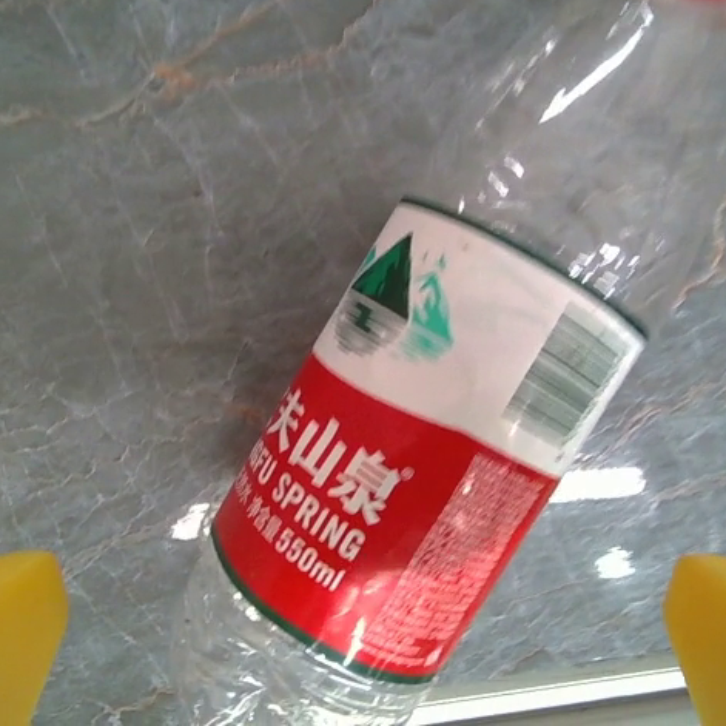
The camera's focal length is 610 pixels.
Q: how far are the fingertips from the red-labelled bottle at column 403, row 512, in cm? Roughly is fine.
3
